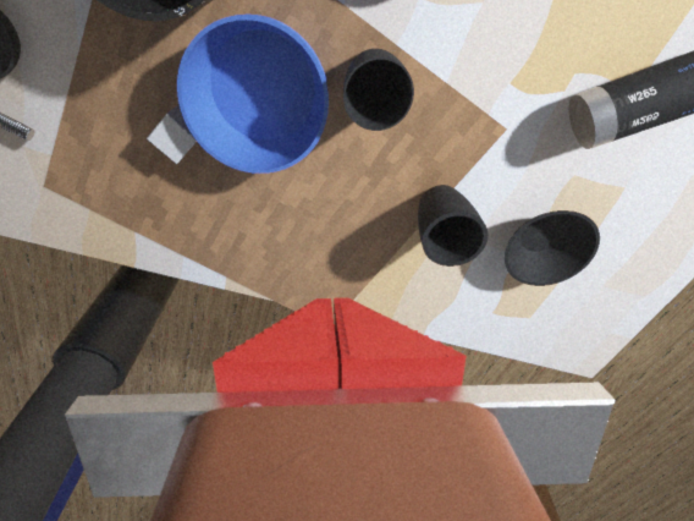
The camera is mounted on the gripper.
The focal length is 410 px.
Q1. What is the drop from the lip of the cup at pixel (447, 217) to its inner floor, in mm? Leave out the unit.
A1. 62

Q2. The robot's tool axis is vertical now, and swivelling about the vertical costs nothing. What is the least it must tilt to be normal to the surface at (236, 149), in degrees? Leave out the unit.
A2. 77

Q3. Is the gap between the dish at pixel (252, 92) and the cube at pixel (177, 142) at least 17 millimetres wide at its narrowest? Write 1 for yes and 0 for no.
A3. 0

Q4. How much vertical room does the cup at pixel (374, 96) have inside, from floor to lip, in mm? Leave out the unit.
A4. 60

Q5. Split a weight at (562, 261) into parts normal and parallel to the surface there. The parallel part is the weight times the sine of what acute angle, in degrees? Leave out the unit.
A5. 51

